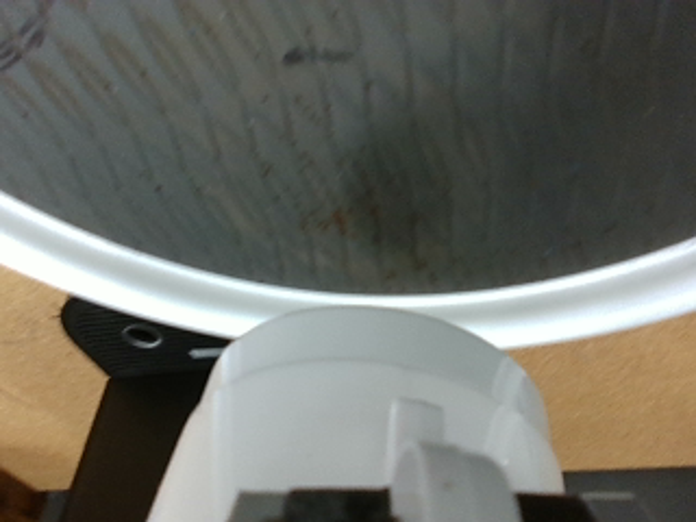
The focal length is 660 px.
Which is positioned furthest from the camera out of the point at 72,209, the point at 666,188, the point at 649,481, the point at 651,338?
the point at 649,481

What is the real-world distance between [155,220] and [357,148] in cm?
6.2

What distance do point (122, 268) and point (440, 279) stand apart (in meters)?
0.090

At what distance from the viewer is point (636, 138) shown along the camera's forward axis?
150 mm

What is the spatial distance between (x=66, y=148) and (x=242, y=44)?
0.057m

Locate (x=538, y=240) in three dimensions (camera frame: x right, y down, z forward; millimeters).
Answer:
(47, -5, 175)

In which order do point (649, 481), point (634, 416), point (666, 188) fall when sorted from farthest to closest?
1. point (649, 481)
2. point (634, 416)
3. point (666, 188)

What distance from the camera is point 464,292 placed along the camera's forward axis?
193 millimetres

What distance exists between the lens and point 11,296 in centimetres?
52.2

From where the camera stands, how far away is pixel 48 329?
55.4 cm

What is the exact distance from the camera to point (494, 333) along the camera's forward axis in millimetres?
191

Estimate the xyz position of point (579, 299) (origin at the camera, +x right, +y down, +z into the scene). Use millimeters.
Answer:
(60, 11, 183)

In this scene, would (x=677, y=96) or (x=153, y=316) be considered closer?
(x=677, y=96)

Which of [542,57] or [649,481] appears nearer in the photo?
[542,57]

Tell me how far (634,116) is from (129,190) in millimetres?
124

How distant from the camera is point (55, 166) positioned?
0.171 metres

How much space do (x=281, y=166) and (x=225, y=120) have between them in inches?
0.70

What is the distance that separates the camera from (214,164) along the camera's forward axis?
16.6 centimetres

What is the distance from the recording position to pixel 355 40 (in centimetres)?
13.9

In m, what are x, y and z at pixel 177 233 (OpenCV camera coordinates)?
(-0.051, -0.007, 0.186)

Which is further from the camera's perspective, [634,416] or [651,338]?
[634,416]

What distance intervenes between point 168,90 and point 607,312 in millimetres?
125

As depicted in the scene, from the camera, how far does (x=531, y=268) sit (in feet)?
0.600
